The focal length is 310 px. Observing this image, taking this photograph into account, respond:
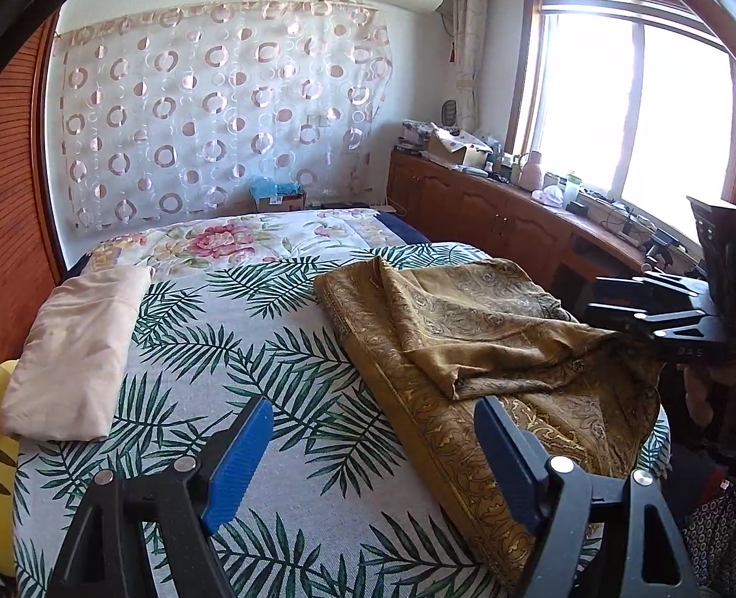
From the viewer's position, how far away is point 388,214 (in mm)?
1446

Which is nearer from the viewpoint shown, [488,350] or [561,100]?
[488,350]

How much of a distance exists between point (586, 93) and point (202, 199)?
86.52 inches

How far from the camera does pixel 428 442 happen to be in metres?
0.18

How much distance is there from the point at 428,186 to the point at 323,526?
1823mm

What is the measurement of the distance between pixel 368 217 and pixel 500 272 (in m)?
1.01

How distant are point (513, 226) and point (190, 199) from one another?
1703mm

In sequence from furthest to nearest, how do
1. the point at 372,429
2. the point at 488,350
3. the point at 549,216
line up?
the point at 549,216 > the point at 488,350 > the point at 372,429

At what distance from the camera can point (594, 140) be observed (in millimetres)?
1138

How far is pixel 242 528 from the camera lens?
0.13m

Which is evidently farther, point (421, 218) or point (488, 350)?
point (421, 218)

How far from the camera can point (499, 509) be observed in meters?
0.13

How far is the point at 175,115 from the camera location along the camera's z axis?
1232 mm

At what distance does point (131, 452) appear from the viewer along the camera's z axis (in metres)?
0.15

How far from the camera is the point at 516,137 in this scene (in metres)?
1.48

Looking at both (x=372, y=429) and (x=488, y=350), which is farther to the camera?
(x=488, y=350)

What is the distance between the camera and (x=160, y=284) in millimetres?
323

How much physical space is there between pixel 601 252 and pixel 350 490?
1228 millimetres

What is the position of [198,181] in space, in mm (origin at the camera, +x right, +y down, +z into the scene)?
(-956, -681, 1504)

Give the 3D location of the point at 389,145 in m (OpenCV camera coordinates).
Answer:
(0.141, -1.025, 1.913)

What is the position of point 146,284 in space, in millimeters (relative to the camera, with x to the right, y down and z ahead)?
(-255, -21, 295)

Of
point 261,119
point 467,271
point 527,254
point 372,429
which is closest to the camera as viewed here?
point 372,429

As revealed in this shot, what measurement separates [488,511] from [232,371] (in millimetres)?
209
